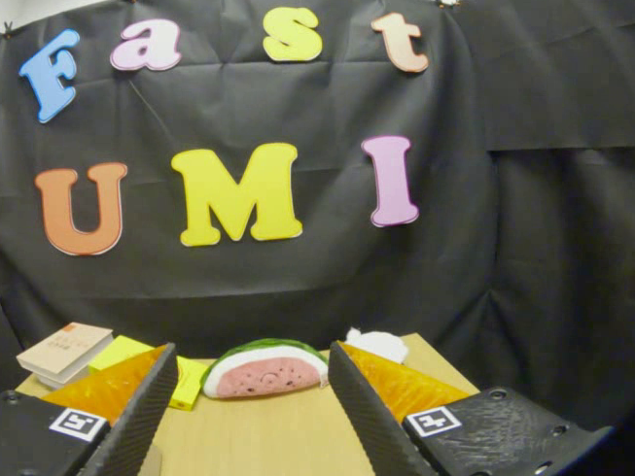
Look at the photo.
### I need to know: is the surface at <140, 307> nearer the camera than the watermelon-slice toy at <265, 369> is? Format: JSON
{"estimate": false}

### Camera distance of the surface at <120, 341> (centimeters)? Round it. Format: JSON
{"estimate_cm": 64}

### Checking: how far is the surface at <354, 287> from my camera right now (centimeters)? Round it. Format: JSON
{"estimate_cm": 97}

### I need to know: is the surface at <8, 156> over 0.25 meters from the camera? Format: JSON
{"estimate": true}

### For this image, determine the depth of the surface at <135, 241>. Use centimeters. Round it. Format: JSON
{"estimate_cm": 79}

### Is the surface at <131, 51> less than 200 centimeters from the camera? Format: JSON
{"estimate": true}

